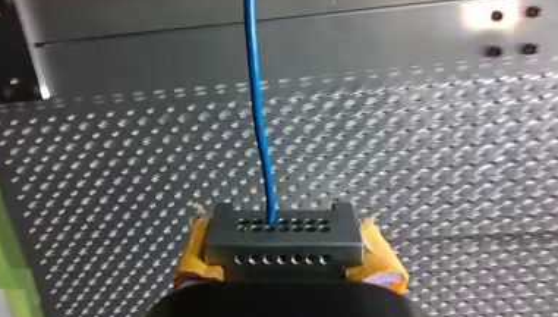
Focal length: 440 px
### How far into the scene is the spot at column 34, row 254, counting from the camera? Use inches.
19.3 inches.

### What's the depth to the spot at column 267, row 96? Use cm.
41.6 centimetres.

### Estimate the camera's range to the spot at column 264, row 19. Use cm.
39.6 centimetres.

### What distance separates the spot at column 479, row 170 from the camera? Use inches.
17.0 inches.

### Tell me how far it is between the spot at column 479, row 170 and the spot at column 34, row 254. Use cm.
48.2 centimetres.

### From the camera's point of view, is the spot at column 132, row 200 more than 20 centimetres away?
Yes.

